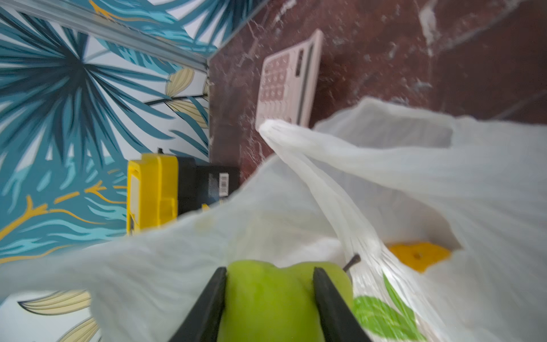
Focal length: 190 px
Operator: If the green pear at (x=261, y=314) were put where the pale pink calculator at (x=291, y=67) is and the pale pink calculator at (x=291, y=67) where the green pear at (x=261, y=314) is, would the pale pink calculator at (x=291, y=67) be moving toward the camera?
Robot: yes
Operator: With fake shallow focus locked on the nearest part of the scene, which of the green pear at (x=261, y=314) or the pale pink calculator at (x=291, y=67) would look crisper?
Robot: the green pear
